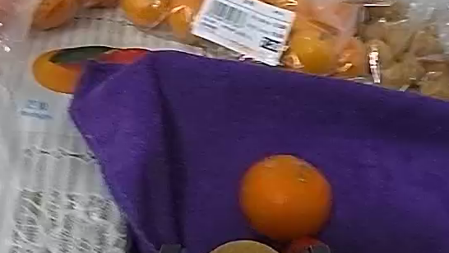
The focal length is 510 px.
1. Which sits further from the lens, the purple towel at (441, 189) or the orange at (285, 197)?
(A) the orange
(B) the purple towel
B
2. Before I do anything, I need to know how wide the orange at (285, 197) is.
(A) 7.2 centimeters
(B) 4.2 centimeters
B
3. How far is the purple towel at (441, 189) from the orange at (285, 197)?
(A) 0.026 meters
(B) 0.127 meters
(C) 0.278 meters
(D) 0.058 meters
B
